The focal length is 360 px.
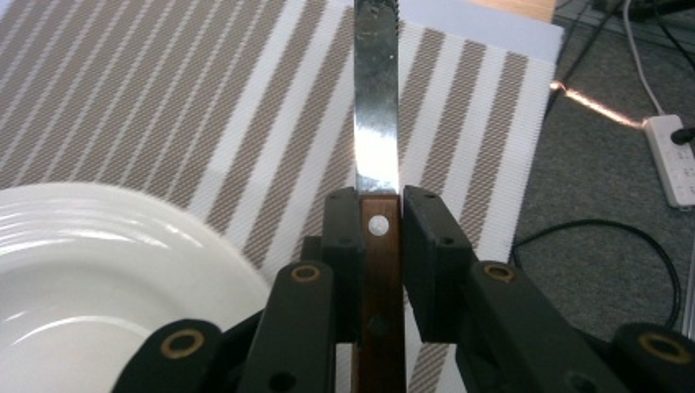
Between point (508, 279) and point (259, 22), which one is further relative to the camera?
point (259, 22)

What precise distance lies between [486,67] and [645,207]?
3.134 feet

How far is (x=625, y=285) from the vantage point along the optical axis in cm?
82.5

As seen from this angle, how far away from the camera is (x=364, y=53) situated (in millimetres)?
101

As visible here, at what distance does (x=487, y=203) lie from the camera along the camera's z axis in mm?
167

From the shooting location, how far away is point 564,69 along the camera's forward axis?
3.139 ft

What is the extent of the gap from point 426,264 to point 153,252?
108mm

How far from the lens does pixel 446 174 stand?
0.171 m

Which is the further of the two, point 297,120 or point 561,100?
point 561,100

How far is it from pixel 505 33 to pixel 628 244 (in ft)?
2.978

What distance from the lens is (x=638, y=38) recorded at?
97.0cm

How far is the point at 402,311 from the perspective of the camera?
9.1cm

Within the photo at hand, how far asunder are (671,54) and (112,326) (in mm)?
1335

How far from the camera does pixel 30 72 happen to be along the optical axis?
192 mm

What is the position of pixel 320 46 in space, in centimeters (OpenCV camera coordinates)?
(-1.4, -8.1, 19.0)

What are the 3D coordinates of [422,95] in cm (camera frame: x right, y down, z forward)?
(3.9, -5.2, 18.1)

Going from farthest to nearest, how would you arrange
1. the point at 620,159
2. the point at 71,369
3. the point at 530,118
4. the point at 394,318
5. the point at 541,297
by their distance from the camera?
the point at 620,159, the point at 530,118, the point at 71,369, the point at 394,318, the point at 541,297

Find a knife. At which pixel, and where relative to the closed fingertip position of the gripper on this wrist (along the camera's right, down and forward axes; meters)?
[377, 105], offset (0.000, -0.034, -0.013)
